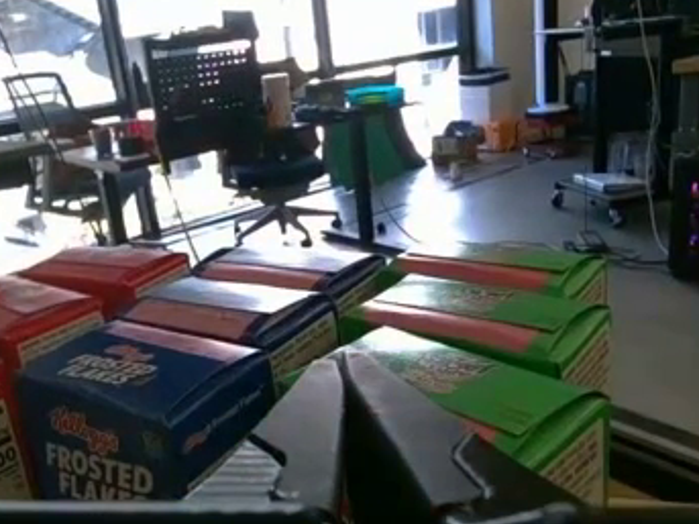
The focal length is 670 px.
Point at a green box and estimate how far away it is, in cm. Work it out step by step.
Pixel: (545, 333)
Edges: (367, 303), (607, 350)
Apparent size = sqrt((607 - 367)**2 + (350 - 303)**2) = 245 px
Physical size ~ 7.6 cm
Depth = focal length * physical size / apparent size = 670 * 7.6 / 245 = 20.8 cm
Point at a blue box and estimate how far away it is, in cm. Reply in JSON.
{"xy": [278, 321], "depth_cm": 21.7}
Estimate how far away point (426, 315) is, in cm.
21.0
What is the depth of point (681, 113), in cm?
308.0
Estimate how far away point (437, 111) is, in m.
5.414
